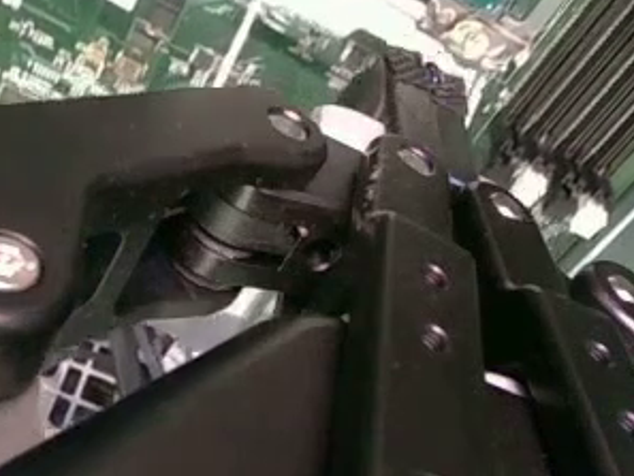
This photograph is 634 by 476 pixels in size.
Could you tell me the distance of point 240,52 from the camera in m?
0.223

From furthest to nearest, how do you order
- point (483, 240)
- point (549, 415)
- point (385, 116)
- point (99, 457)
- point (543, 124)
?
point (543, 124) > point (385, 116) > point (483, 240) > point (549, 415) > point (99, 457)

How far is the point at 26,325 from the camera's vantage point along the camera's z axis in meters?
0.068

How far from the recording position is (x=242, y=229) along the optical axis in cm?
10.8

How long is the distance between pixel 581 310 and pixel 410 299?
27 mm

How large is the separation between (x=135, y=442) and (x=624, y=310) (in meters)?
0.072

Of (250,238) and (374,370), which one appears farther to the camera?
(250,238)

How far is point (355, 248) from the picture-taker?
100 millimetres

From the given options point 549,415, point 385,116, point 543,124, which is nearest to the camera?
point 549,415

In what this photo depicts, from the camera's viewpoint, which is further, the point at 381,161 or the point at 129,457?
the point at 381,161

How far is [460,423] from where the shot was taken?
7.5 centimetres

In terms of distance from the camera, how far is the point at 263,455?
0.233 ft

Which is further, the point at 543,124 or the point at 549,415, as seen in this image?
the point at 543,124

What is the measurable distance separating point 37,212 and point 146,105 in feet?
0.090

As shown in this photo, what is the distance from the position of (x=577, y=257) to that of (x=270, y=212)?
0.169 meters

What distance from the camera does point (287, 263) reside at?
113 mm

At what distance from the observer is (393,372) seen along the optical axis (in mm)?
76

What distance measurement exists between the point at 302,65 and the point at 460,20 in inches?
1.74

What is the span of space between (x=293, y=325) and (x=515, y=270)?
0.037m

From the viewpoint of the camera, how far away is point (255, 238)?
10.9 cm

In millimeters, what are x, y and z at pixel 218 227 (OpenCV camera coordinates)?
(-12, -1, 107)

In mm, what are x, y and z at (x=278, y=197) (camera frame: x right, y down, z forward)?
(-5, -5, 108)

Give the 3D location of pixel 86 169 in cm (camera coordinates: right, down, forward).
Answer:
(-2.3, -0.7, 8.5)
